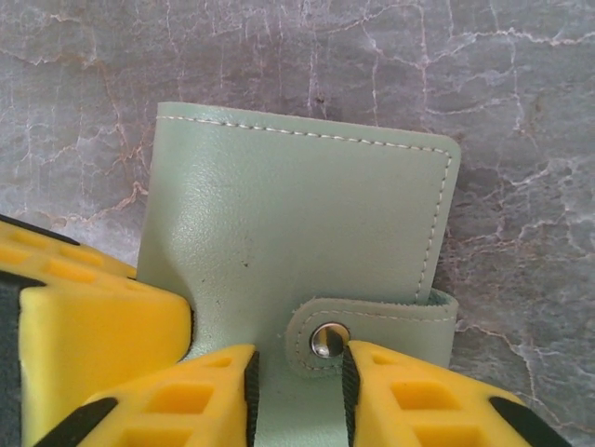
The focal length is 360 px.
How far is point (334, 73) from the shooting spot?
0.12 metres

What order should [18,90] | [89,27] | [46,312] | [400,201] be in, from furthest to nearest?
[18,90] > [89,27] > [400,201] > [46,312]

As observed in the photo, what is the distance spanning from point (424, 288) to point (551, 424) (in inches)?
1.98

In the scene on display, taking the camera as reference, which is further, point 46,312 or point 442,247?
point 442,247

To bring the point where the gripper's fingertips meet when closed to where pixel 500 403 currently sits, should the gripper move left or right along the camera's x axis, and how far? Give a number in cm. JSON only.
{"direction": "right", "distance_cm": 3.3}

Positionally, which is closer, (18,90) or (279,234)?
(279,234)

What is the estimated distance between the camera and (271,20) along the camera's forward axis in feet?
0.41

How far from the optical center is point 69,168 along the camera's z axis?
0.585ft

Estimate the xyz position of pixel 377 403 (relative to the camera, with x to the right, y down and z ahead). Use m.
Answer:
(0.013, 0.031, 0.062)

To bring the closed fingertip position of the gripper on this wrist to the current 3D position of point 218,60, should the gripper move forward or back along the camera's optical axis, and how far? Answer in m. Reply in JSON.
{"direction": "forward", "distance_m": 0.041}

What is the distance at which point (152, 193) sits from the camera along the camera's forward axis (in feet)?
0.30

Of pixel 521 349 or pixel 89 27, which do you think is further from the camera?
pixel 89 27

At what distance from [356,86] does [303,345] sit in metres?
0.08

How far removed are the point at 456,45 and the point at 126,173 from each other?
0.450ft

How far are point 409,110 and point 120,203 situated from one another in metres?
0.13

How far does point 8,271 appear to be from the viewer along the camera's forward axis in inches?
2.63

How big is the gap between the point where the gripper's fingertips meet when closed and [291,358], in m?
0.006

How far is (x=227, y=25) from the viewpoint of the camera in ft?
0.43

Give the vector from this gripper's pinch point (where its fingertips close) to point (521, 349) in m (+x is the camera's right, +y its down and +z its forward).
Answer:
(0.058, -0.001, 0.002)

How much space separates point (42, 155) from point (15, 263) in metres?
0.14

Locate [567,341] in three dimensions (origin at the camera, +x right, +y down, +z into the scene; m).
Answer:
(0.067, 0.030, 0.090)

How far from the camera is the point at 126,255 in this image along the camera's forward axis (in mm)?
162

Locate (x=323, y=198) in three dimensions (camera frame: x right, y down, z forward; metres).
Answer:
(0.005, -0.005, 0.084)

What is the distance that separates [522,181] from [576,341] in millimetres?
42

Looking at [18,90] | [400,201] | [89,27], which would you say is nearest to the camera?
[400,201]

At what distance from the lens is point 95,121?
0.17 m

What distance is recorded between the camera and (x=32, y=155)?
193 millimetres
